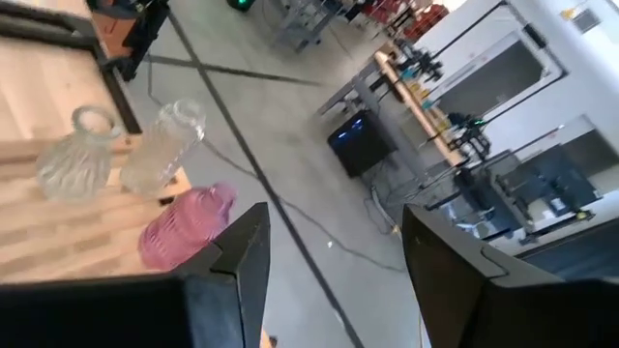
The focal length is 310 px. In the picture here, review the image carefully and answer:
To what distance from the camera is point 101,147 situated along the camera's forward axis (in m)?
0.290

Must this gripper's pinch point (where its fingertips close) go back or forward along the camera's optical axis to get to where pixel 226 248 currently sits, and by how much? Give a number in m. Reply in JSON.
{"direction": "back", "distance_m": 0.033}

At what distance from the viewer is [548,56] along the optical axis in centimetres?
291.6

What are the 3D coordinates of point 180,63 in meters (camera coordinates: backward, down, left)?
(-2.213, -0.775, 0.911)

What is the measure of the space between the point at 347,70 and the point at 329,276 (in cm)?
343.7

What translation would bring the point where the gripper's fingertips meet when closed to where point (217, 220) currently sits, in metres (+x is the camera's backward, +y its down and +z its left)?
(-0.206, 0.030, 0.103)

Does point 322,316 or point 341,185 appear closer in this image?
point 322,316

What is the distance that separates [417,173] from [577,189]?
120.4cm

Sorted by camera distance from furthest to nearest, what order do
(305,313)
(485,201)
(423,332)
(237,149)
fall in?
1. (485,201)
2. (423,332)
3. (237,149)
4. (305,313)

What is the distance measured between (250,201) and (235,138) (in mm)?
493

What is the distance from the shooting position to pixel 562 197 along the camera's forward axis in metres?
2.401

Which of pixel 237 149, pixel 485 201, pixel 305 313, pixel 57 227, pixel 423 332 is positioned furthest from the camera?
pixel 485 201

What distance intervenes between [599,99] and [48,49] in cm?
437.1

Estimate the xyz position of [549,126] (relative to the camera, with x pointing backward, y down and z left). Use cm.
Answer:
(-340.3, -50.8, -264.1)

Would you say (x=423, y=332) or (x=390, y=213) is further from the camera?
(x=390, y=213)

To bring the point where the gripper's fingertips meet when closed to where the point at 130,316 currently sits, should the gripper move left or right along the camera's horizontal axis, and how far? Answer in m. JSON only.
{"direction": "left", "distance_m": 0.033}

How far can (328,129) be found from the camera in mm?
3281

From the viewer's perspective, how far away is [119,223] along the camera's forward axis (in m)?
0.349

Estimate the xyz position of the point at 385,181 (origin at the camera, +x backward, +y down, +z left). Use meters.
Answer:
(-3.438, 0.095, -0.839)

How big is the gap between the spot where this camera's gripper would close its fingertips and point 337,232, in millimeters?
2379

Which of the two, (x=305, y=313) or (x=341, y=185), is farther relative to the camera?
(x=341, y=185)

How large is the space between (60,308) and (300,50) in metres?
4.152

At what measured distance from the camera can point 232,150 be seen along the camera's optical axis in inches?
82.76

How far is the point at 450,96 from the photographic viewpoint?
11.129ft

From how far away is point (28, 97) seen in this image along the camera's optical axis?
1.709 feet

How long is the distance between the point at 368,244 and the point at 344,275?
0.508 m

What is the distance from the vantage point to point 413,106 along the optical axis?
284.2 cm
